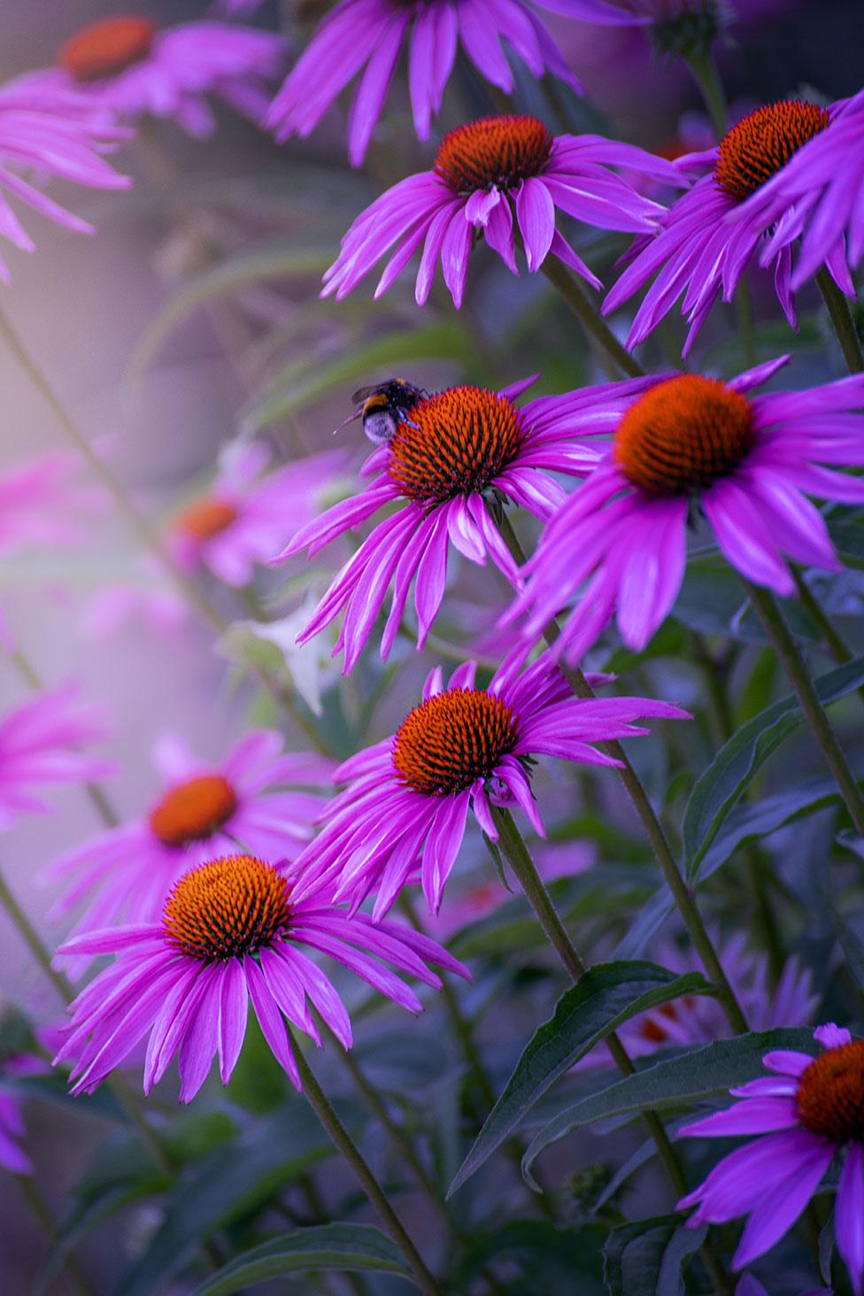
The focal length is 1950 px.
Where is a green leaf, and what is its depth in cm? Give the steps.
Location: (675, 1083)
Edges: (522, 1159), (810, 1032)
Span in pixels = √((810 − 522)² + (1159 − 1032)²) = 315 px
Actual span ≈ 7.4 cm
Distance from the camera = focal length × actual span / span in pixels = 1950 × 7.4 / 315 = 45.8 cm
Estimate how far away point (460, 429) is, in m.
0.483
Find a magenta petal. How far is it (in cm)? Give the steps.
Location: (232, 1017)
Edges: (226, 1083), (236, 960)
Span in pixels = √((236 − 226)² + (1083 − 960)²) = 123 px
Actual span ≈ 3.1 cm
Distance from the camera = focal length × actual span / span in pixels = 1950 × 3.1 / 123 = 49.1 cm
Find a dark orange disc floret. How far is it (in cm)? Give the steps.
Location: (682, 435)
Edges: (618, 466), (749, 405)
Span in pixels = √((749 − 618)² + (466 − 405)²) = 145 px
Actual span ≈ 3.1 cm
Distance from the camera = focal length × actual span / span in pixels = 1950 × 3.1 / 145 = 41.7 cm
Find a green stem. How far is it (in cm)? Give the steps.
Location: (651, 826)
Edges: (503, 514), (744, 1032)
Span in pixels = √((744 − 503)² + (1032 − 514)²) = 571 px
Actual span ≈ 14.2 cm
Distance from the camera = focal length × actual span / span in pixels = 1950 × 14.2 / 571 = 48.5 cm
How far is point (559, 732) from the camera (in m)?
0.470
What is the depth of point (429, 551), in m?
0.481
